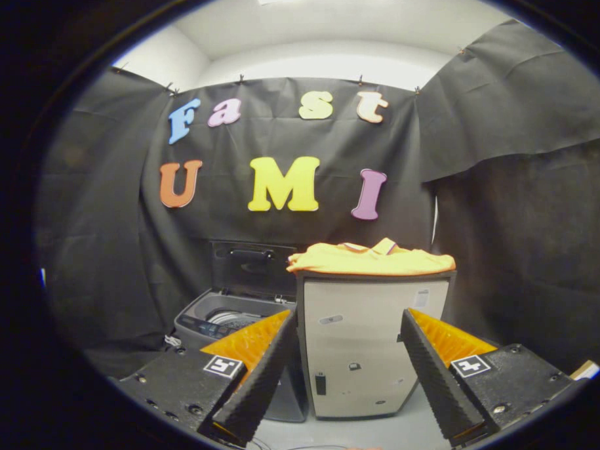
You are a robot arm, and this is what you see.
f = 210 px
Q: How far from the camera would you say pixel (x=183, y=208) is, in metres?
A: 1.129 metres.
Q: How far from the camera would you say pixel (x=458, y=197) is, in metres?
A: 0.734 metres.
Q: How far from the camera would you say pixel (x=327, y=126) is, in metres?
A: 1.076 metres.
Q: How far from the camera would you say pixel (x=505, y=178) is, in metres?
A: 0.432 metres.
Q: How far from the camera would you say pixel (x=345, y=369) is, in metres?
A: 0.468 metres.
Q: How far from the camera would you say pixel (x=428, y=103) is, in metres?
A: 0.847 metres.
